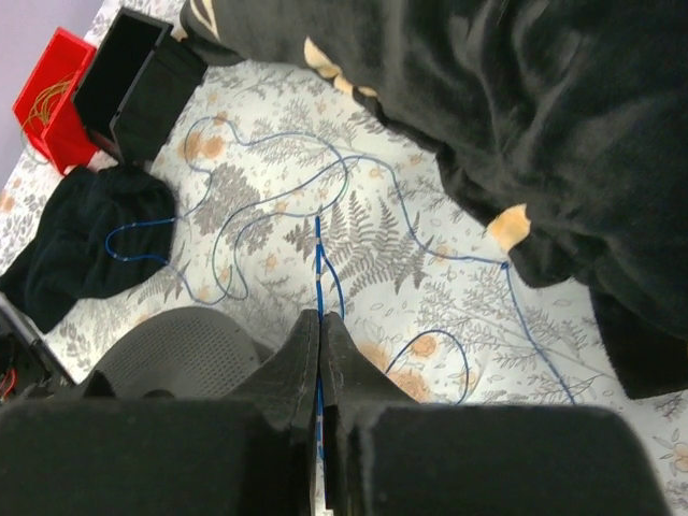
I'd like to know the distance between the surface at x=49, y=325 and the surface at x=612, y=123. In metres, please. 0.670 m
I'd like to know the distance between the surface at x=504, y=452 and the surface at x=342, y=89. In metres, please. 0.490 m
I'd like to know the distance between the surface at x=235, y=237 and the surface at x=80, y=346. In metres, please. 0.273 m
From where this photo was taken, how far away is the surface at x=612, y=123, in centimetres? 23.7 cm
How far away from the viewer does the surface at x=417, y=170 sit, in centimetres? 44.1 cm
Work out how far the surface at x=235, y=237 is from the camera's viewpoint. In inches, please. 20.4 in
